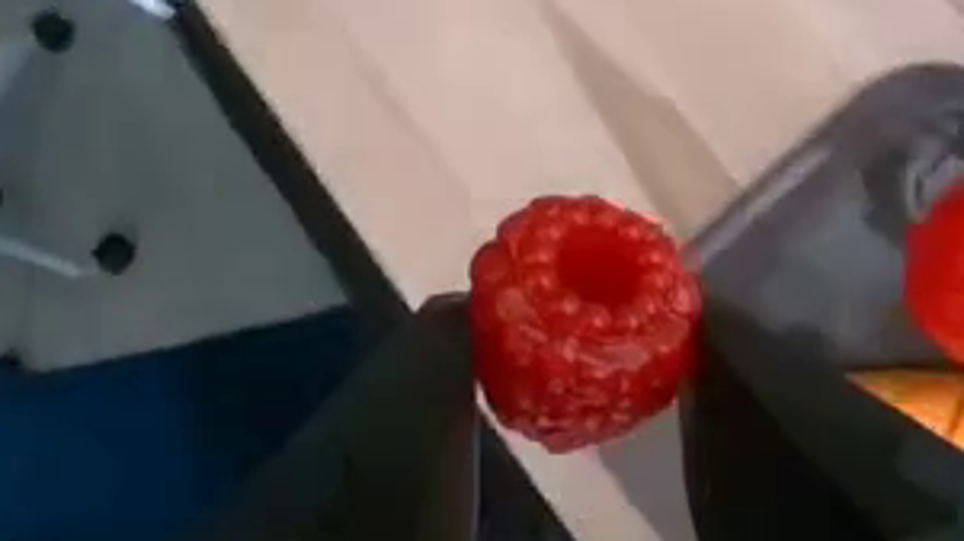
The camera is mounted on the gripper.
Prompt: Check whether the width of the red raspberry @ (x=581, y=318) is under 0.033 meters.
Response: yes

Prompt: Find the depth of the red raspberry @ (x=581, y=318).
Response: Maybe 9.5 centimeters.

